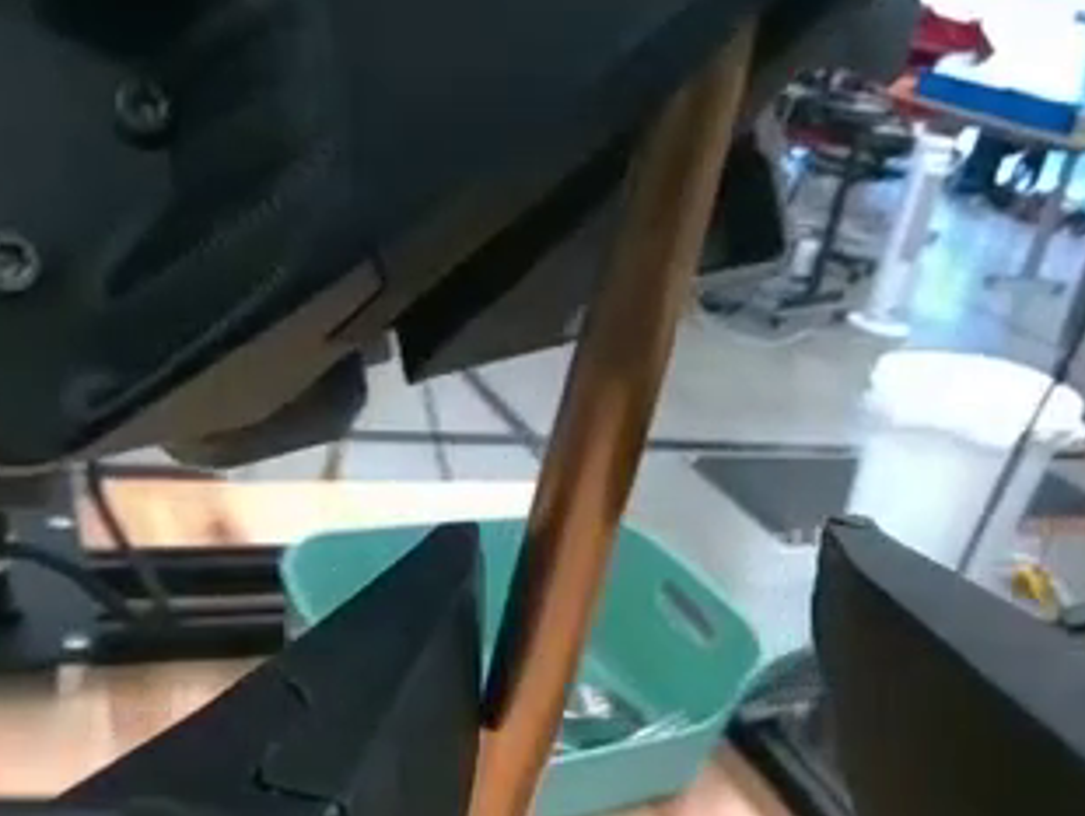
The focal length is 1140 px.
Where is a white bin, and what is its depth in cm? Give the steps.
Location: (950, 397)
Edges: (866, 399), (1034, 492)
Size in the image = √((1034 - 866)² + (492 - 399)²) = 192 px
Actual size ≈ 38.3 cm
Distance from the camera = focal length × actual size / size in the image = 1140 × 38.3 / 192 = 227.4 cm
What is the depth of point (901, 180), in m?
4.897
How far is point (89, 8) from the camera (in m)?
0.098
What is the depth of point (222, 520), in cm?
65.4
